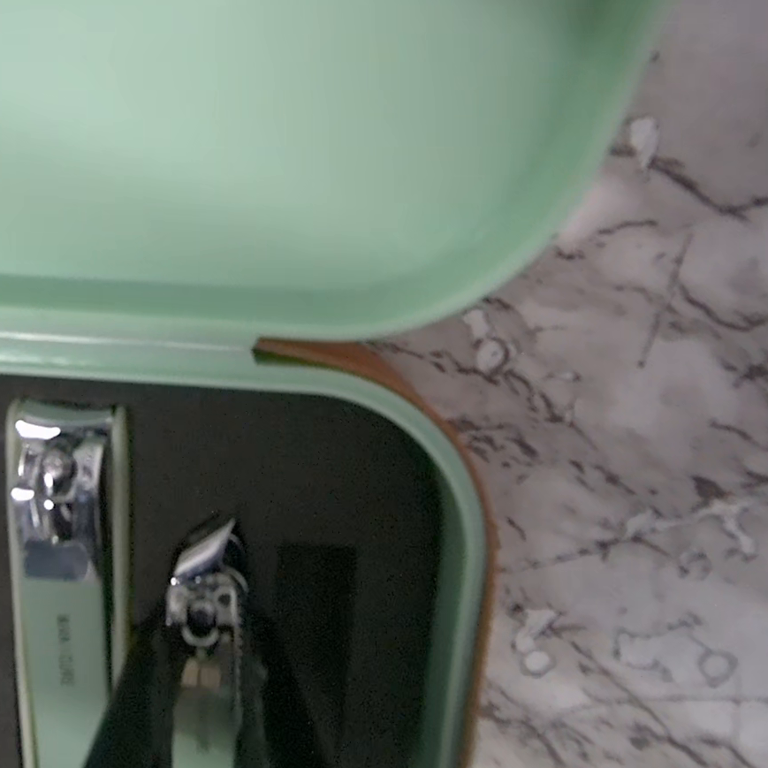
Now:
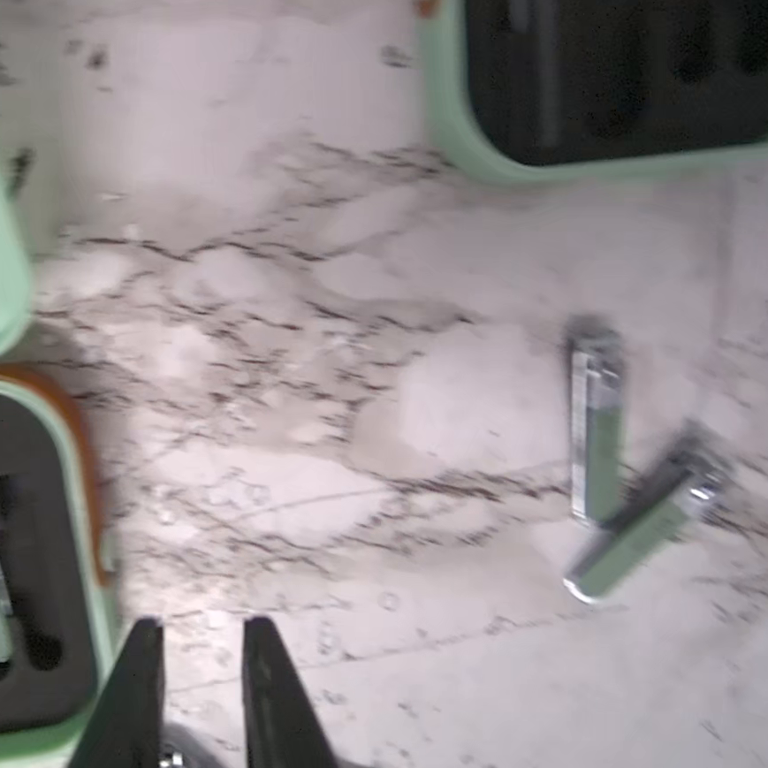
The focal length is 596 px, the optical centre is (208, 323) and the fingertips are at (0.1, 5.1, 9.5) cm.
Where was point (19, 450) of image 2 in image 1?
[361, 510]
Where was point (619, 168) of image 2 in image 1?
out of view
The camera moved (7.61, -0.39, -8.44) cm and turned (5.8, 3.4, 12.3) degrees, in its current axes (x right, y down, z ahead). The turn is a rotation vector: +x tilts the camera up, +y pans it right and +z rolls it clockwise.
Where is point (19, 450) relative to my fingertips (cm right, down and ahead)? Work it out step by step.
Same point in image 1: (361, 510)
Lens distortion: small
With the camera's turn undone = (361, 510) rotated by (-5.8, -3.4, -12.3) degrees = (372, 540)
Parallax in x = 372 - 19 = 353 px
Pixels from centre = 372 - 208 = 164 px
Depth = (focal length * move right - pixels from centre * move ahead) / parallax = (596 * 7.61 - 164 * (-8.44)) / 353 = (4535.56 - (-1384.16)) / 353 = 5919.72 / 353 = 16.8 cm
Right of the camera ~ -5.3 cm
Down from the camera ~ 3.3 cm
From the fingertips = (right, down, depth) - fingertips = (-5.3, 3.3, 16.8) - (0.1, 5.1, 9.5) = (-5.4, -1.8, 7.3) cm
Would closing now pinch that exact spot? no
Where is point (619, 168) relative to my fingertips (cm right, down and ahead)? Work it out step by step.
Same point in image 1: out of view, so can't triangulate
Estimated depth ~ 15.9 cm
Right of the camera ~ 11.0 cm
Down from the camera ~ -3.9 cm
From the fingertips = (right, down, depth) - fingertips = (11.0, -3.9, 15.9) - (0.1, 5.1, 9.5) = (10.9, -9.0, 6.4) cm
Would closing now pinch that exact spot? no
